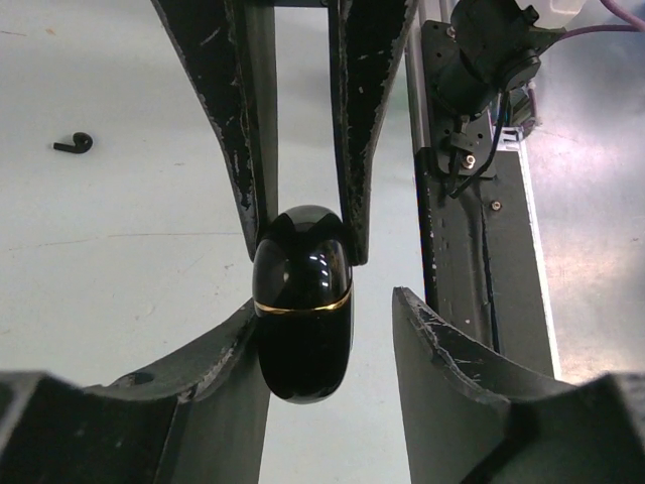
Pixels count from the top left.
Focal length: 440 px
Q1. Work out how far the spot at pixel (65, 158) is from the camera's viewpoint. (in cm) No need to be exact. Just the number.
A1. 38

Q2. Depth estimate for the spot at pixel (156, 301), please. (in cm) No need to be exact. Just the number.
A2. 36

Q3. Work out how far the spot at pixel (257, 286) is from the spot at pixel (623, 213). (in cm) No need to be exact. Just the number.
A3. 54

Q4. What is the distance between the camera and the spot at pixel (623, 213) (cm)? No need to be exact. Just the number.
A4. 49

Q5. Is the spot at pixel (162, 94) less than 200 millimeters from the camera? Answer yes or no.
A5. no

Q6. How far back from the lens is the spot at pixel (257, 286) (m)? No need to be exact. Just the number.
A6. 0.10

